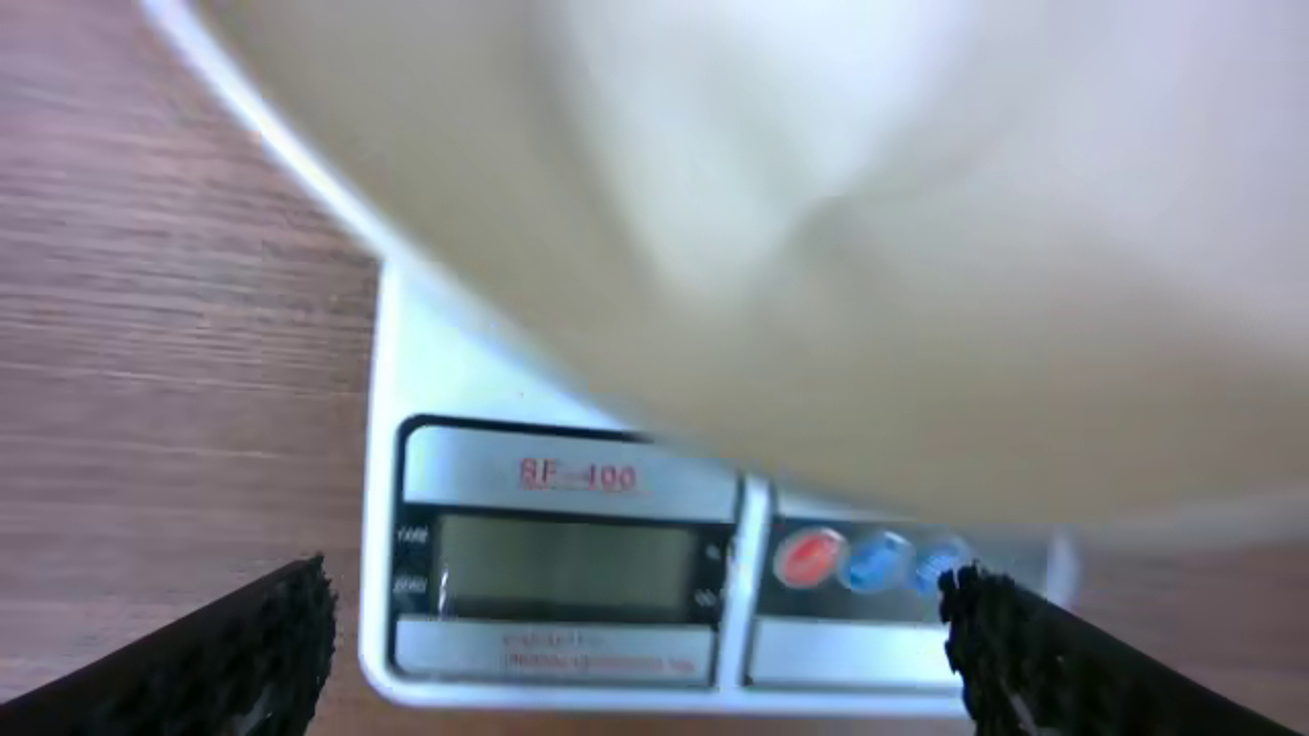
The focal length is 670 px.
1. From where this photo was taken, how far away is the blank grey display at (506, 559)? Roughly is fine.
That's 5 inches.
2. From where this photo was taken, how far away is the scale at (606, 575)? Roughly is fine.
That's 5 inches.
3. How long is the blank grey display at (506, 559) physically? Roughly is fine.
Estimated 2 inches.
